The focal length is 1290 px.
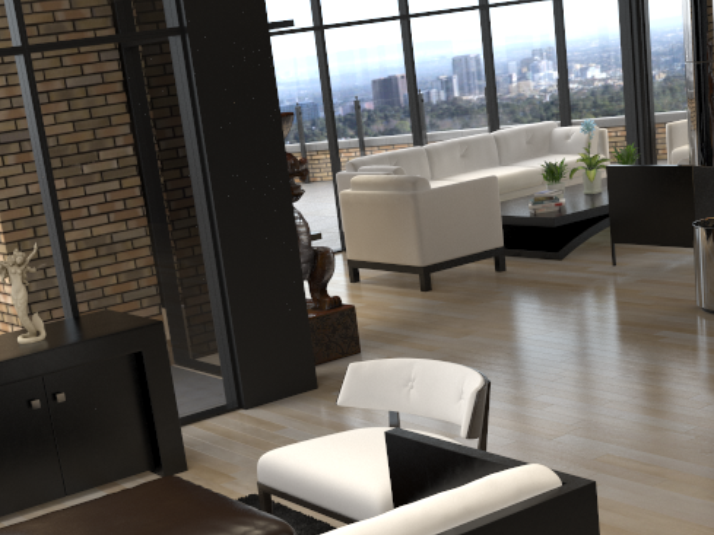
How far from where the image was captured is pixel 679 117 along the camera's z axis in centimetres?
1429

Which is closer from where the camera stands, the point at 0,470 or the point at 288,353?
the point at 0,470

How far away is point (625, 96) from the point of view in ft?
47.1

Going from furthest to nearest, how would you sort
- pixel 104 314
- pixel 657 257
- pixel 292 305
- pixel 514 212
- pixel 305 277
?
pixel 514 212, pixel 657 257, pixel 305 277, pixel 292 305, pixel 104 314

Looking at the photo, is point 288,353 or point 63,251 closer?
point 63,251

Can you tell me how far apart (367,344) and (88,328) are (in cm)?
263

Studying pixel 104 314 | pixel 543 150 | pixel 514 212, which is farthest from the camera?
pixel 543 150

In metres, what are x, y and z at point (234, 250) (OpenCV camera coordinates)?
(-0.66, -0.09, 6.96)

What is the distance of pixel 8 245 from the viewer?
20.8ft

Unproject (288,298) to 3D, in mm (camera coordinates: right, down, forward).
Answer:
(-382, 173, 7179)

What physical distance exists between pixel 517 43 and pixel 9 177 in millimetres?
8020

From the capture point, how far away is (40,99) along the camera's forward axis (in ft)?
21.0

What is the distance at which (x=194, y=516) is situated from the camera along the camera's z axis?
158 inches

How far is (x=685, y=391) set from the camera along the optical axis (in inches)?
252

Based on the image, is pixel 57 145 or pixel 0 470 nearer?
pixel 0 470

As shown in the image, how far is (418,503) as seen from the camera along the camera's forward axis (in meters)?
2.98

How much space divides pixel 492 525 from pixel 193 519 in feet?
4.43

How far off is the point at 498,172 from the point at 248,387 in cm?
577

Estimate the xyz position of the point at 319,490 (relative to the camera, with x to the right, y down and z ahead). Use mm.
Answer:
(-132, 779, 4450)

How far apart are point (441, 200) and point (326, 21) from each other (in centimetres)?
300

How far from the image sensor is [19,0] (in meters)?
6.26

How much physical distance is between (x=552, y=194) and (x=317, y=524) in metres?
5.92

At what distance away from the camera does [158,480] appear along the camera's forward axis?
4478mm
